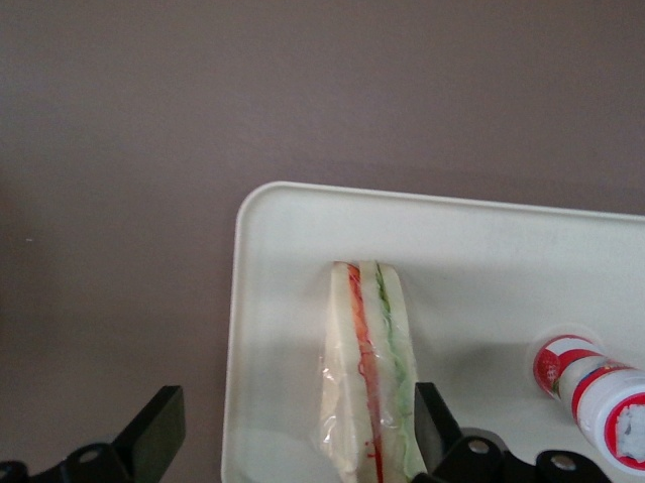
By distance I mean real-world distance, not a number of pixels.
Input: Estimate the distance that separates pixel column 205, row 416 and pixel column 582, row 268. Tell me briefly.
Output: I get 31.6cm.
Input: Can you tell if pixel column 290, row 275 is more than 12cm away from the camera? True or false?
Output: true
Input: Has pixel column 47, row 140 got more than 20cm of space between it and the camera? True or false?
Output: true
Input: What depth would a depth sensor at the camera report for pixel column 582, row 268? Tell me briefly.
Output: 28.4cm, roughly.
